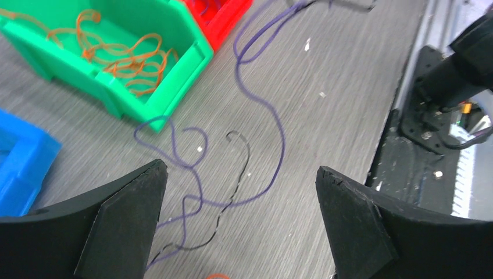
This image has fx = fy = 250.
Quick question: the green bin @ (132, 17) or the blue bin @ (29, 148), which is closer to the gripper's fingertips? the blue bin
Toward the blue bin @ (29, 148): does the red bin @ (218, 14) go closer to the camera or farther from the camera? closer
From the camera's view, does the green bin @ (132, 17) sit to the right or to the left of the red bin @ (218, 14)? left
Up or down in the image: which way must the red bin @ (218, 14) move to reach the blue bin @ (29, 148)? down
